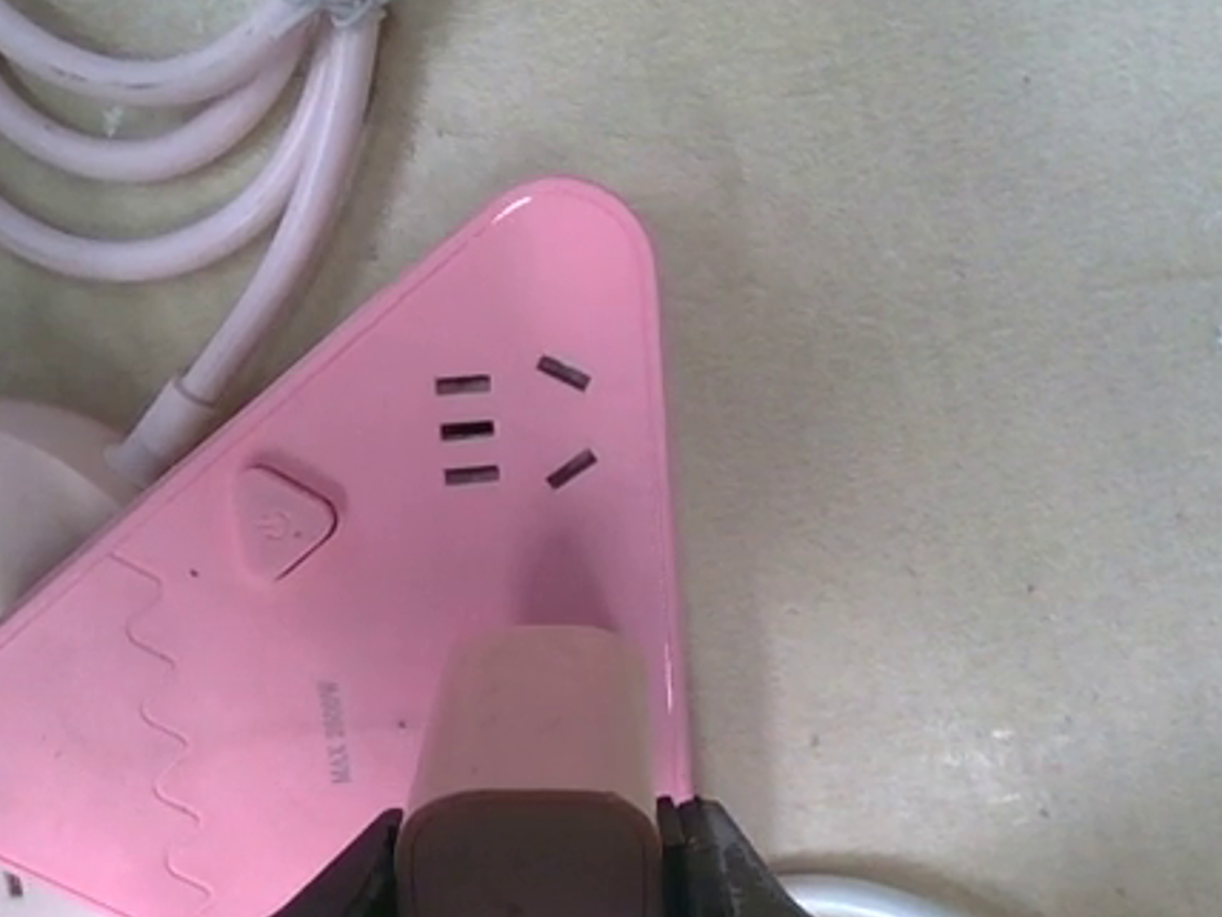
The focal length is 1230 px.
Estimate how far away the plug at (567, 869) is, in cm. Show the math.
Physical span ~ 2.6 cm
Endpoints: (398, 869), (660, 869)
Span in the image = 660 - 398 = 262 px
Depth = focal length * physical span / span in the image = 1230 * 2.6 / 262 = 12.2 cm
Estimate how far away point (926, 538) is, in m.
0.204
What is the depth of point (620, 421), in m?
0.171
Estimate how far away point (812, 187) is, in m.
0.193
